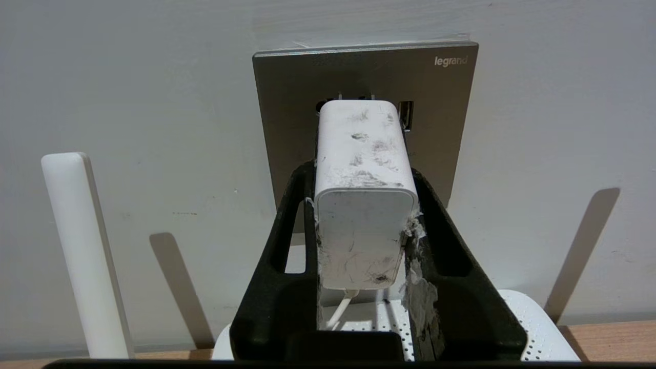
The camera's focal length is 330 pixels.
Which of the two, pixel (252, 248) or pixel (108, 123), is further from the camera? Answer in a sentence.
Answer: Comparing pixel (108, 123) and pixel (252, 248), the more distant object is pixel (252, 248).
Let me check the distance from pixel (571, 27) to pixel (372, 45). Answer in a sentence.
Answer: Pixel (571, 27) and pixel (372, 45) are 3.3 inches apart.
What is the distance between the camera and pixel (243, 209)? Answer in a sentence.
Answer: Pixel (243, 209) appears at a camera distance of 6.6 inches.
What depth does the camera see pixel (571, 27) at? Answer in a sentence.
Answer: The camera sees pixel (571, 27) at a depth of 5.5 inches.
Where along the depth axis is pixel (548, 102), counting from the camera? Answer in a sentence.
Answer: The camera's distance to pixel (548, 102) comes out to 6.1 inches.
